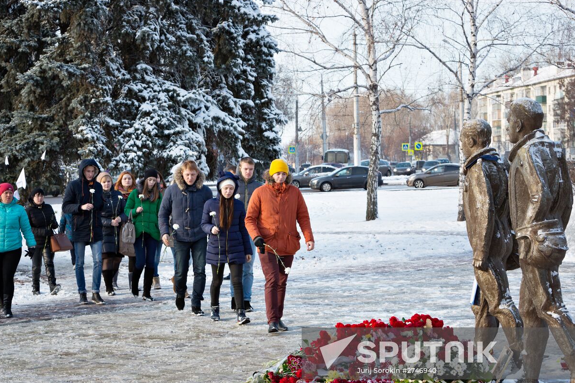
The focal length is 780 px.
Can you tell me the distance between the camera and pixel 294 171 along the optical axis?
6398 cm

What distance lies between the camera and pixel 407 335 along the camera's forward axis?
221 inches

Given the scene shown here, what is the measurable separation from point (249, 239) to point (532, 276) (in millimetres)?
4710

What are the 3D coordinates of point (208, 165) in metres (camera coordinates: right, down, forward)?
(-2.24, -0.74, 22.03)

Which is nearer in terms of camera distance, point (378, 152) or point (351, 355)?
point (351, 355)

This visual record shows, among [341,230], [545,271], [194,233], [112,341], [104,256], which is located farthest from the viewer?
[341,230]

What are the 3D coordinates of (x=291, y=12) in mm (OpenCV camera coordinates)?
(118, -4955, 21498)

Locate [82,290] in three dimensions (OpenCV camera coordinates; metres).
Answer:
(-2.89, 1.40, 10.86)

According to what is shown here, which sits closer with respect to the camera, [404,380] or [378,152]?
[404,380]

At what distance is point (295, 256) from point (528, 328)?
1118 centimetres

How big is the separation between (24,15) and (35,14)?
774mm

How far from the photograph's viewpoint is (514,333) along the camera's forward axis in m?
5.65

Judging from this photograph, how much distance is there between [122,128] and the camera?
62.9 feet

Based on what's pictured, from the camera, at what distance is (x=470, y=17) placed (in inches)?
839

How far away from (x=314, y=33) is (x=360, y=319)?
1400cm

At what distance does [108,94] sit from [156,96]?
3.92 ft

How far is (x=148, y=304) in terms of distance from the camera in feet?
35.4

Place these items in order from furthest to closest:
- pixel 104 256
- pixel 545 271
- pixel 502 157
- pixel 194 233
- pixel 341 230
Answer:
1. pixel 341 230
2. pixel 104 256
3. pixel 194 233
4. pixel 502 157
5. pixel 545 271

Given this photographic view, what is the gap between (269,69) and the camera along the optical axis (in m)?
21.9

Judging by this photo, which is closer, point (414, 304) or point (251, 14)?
point (414, 304)

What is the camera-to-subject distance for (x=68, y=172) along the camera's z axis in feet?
84.9

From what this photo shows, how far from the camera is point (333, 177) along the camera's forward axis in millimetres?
43927

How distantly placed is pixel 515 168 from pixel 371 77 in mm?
16762
